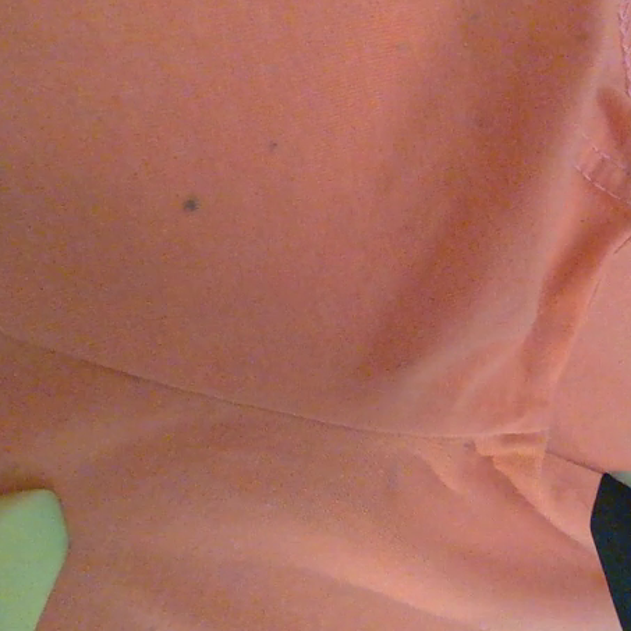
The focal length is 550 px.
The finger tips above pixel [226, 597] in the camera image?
Yep
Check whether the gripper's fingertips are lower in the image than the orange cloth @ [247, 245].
Yep
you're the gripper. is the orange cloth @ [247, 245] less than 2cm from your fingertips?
Nope
